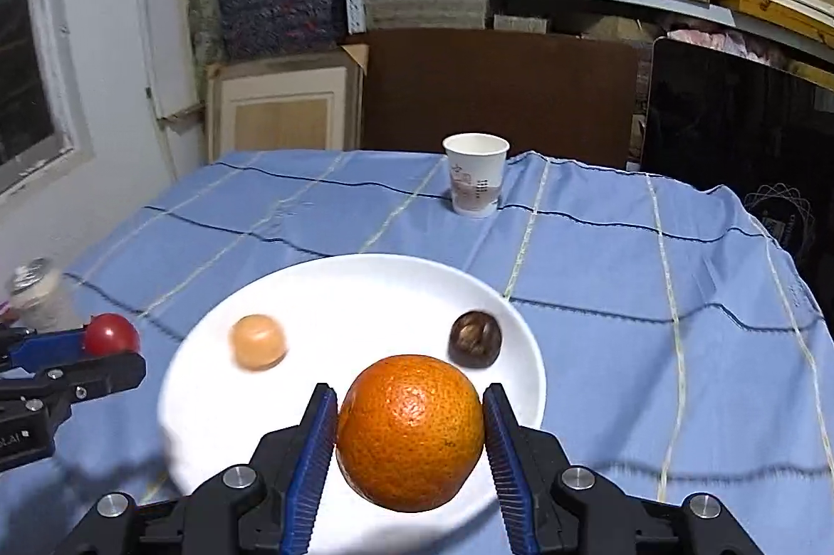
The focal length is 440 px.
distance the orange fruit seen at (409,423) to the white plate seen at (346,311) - 26.4 cm
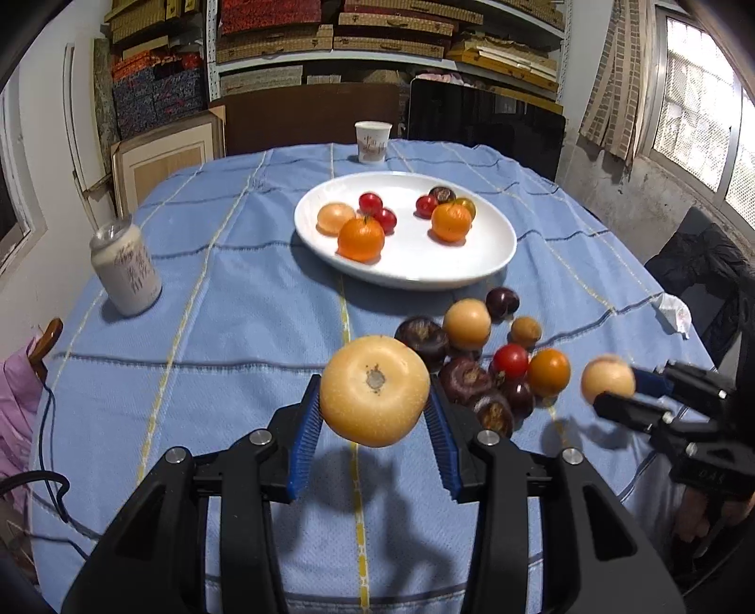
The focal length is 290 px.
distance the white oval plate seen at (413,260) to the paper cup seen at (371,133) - 34.6 cm
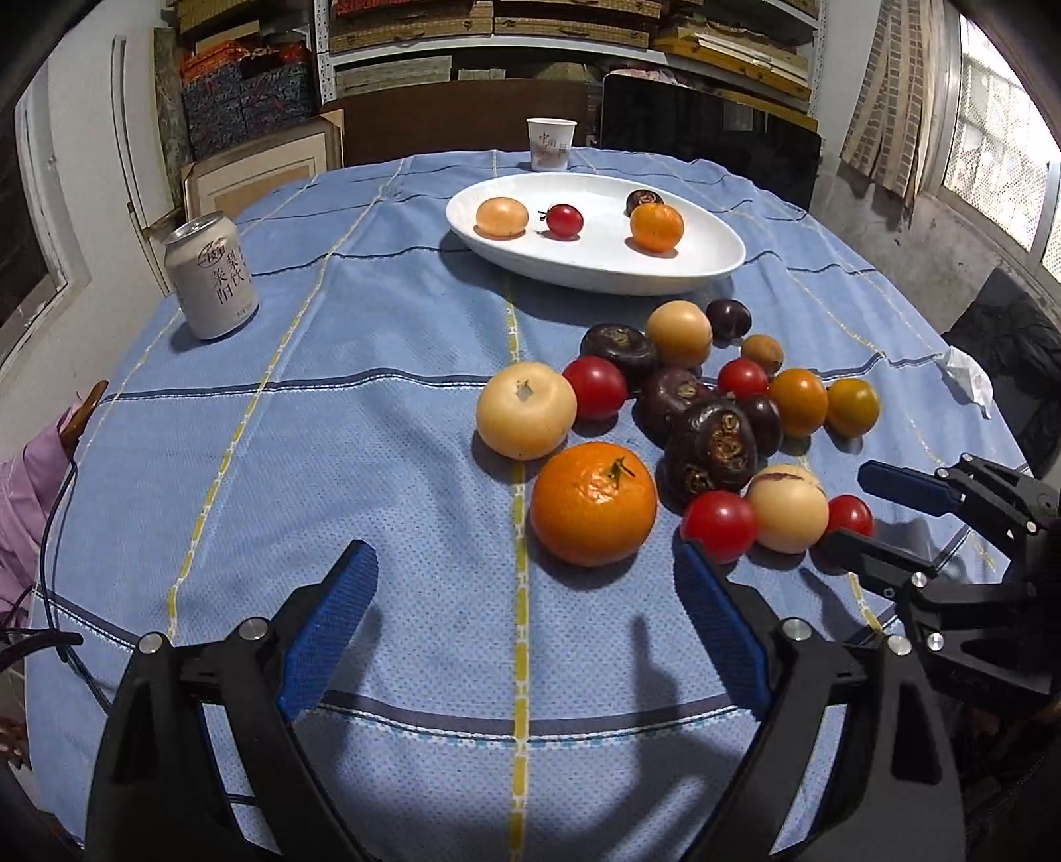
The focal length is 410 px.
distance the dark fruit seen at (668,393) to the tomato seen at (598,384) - 3.6 cm
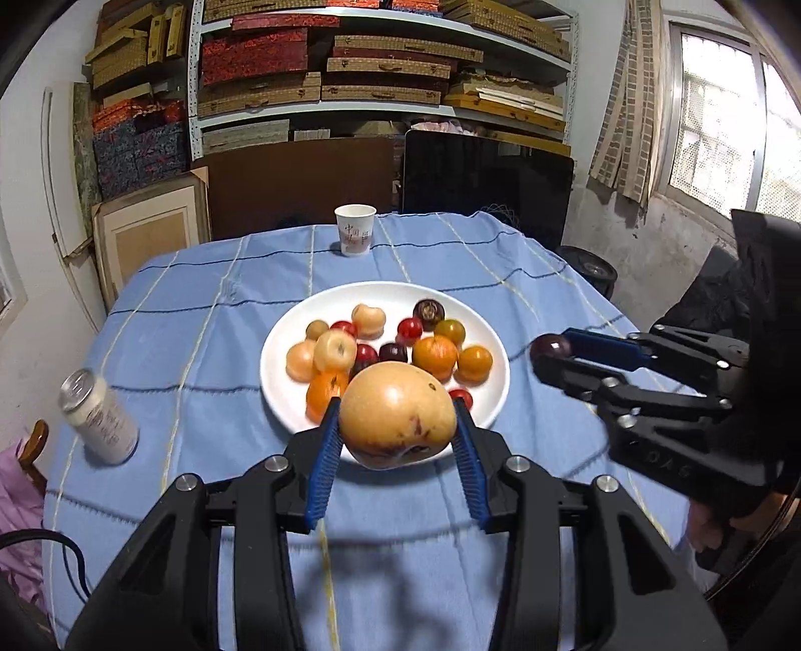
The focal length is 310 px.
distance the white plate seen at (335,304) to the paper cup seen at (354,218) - 18.8 cm
